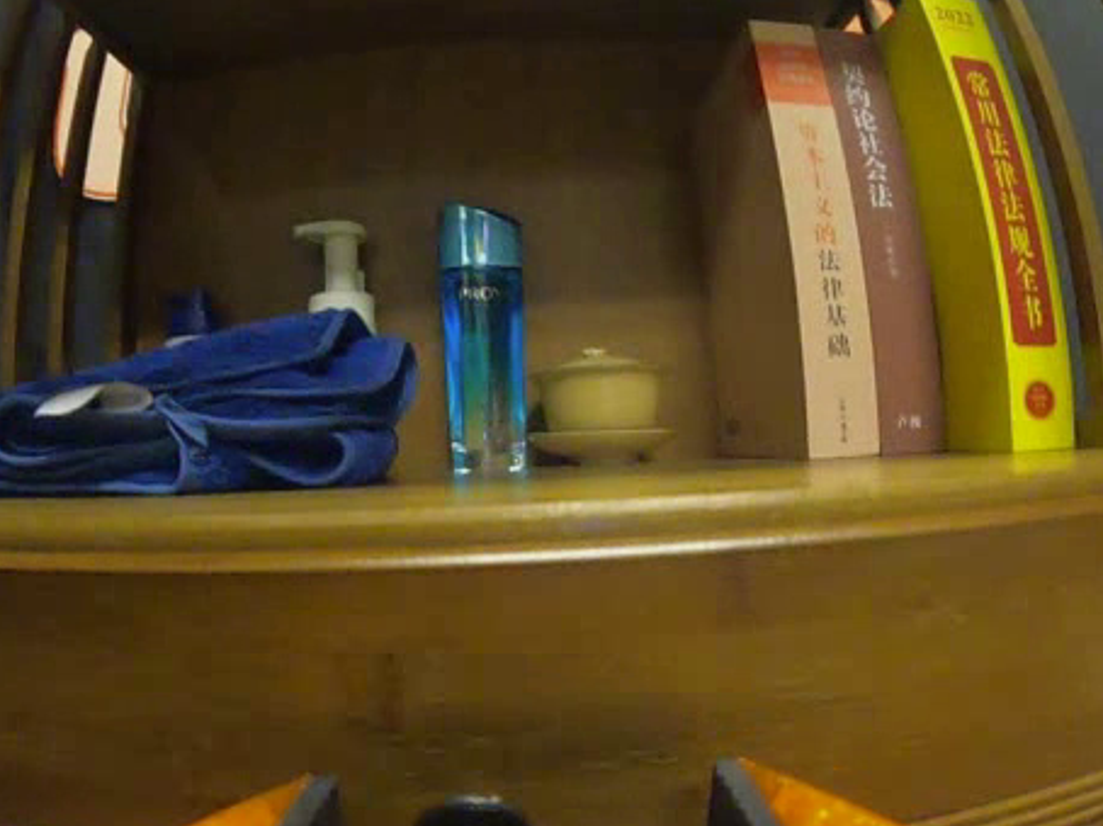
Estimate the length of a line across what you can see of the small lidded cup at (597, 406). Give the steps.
Actual size ≈ 8.2 cm
Edges: (540, 406), (662, 406)
Size in pixels = 662 - 540 = 122 px
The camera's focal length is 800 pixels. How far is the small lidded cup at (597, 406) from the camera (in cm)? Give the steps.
Distance = focal length * actual size / size in pixels = 800 * 8.2 / 122 = 53.8 cm
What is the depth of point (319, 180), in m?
0.59
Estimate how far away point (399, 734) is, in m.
0.20
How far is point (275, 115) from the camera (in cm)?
58.5
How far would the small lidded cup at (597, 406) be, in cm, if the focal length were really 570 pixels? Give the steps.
Distance = focal length * actual size / size in pixels = 570 * 8.2 / 122 = 38.3 cm
